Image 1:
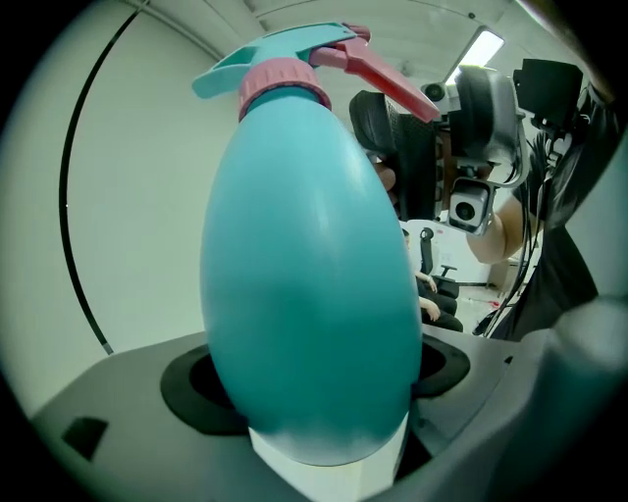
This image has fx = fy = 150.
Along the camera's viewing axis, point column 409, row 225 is 2.26 m out.
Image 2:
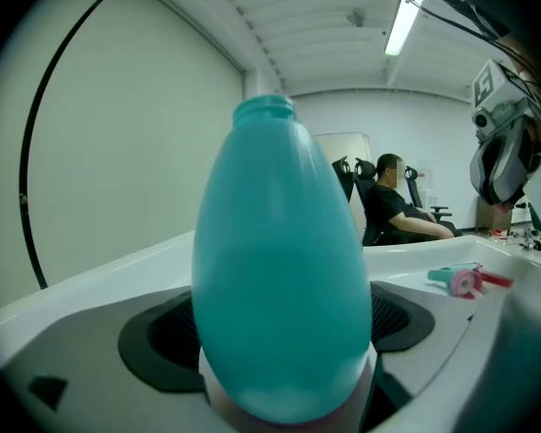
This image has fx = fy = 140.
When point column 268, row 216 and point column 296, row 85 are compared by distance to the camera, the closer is point column 268, row 216.
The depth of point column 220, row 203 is 0.06 m.
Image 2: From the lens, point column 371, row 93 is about 1.66 m away.
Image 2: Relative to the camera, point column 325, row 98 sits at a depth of 1.98 m.
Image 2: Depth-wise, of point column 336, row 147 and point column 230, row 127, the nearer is point column 230, row 127.
